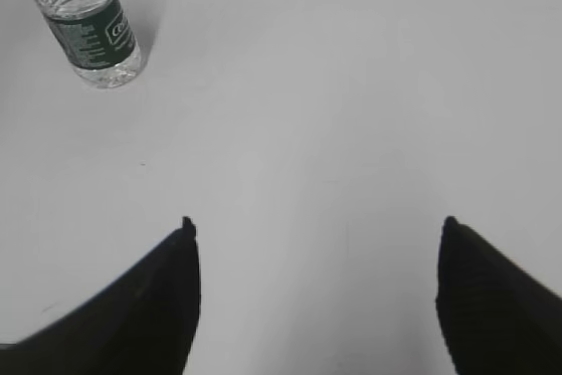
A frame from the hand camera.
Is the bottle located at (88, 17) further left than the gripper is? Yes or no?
yes

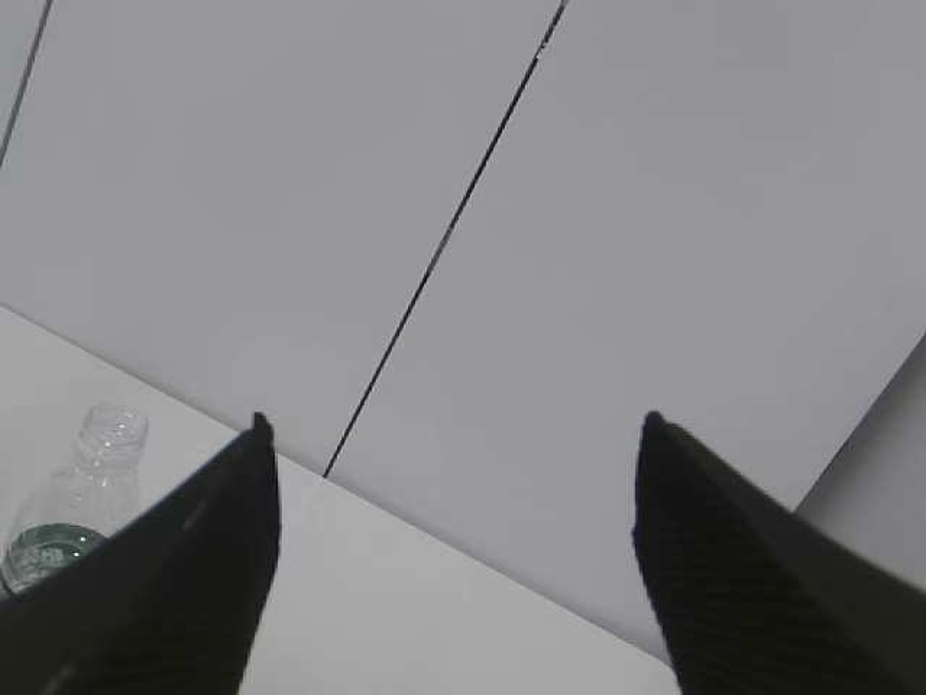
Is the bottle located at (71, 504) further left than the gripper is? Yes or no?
yes

